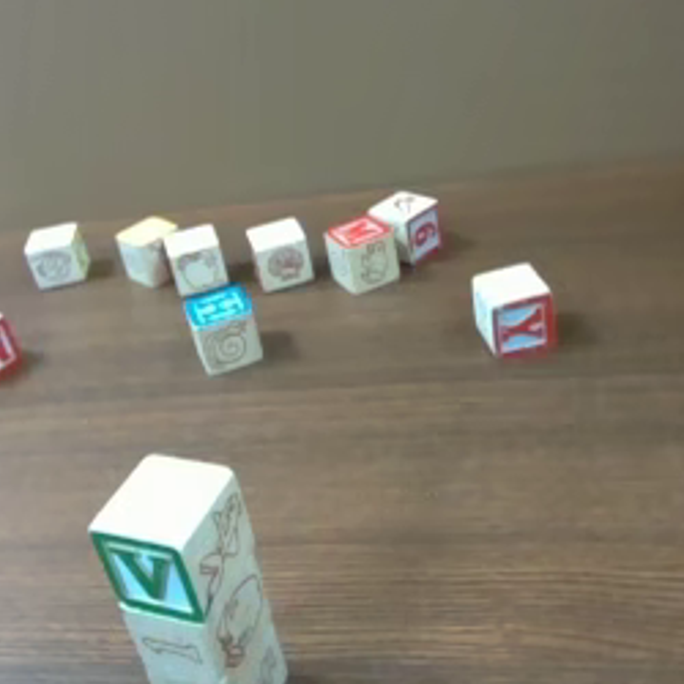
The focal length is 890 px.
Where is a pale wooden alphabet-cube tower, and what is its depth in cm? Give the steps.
Pixel: (171, 532)
Edges: (127, 627), (262, 582)
Apparent size = √((262 - 127)² + (627 - 582)²) = 142 px
Actual size ≈ 3.9 cm
Distance = focal length · actual size / apparent size = 890 · 3.9 / 142 = 24.4 cm
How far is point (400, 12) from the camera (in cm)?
56.4
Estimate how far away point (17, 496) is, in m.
0.395
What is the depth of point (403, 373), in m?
0.423
